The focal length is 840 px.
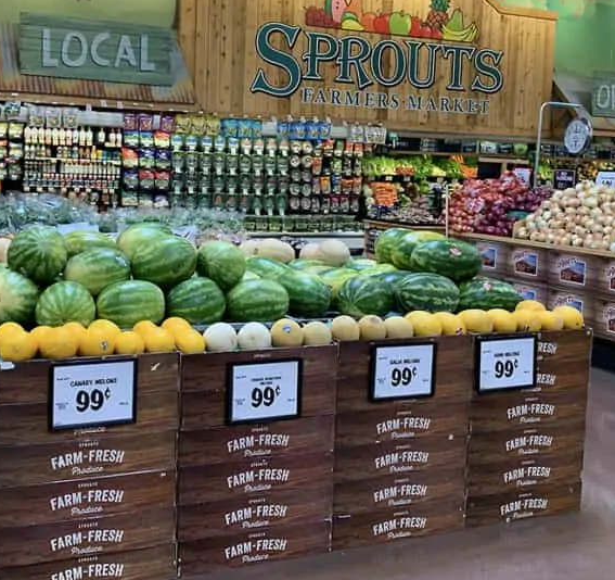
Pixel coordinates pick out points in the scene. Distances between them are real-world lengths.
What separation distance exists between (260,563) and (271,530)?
0.12 metres

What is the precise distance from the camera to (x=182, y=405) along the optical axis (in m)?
2.81

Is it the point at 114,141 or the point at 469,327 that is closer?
the point at 469,327

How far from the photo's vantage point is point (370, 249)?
373 inches

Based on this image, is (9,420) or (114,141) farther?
(114,141)

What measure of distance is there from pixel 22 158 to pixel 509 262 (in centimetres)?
584

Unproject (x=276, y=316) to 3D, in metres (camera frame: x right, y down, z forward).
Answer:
(-0.12, 0.10, 3.15)

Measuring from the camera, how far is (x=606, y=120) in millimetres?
13732

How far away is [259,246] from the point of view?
4180 millimetres

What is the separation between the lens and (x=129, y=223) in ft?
20.6

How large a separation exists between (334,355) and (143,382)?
688mm

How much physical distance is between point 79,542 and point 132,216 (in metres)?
4.09

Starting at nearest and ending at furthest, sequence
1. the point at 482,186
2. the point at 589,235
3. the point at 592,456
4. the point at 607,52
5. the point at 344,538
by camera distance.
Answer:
the point at 344,538
the point at 592,456
the point at 589,235
the point at 482,186
the point at 607,52

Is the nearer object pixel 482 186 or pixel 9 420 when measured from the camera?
pixel 9 420

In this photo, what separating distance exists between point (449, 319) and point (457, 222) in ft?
18.2

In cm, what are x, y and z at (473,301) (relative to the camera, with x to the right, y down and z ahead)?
(70, 5, 355)

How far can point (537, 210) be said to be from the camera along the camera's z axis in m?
7.97

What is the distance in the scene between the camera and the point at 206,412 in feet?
9.30

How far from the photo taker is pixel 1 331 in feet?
8.70

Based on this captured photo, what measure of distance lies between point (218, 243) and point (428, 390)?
0.98 m

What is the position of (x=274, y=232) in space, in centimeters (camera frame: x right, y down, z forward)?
(-42, -73, 1068)

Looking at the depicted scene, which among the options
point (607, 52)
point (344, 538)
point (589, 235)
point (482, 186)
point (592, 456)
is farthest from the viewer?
point (607, 52)

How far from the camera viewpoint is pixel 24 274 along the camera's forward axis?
3.05 meters
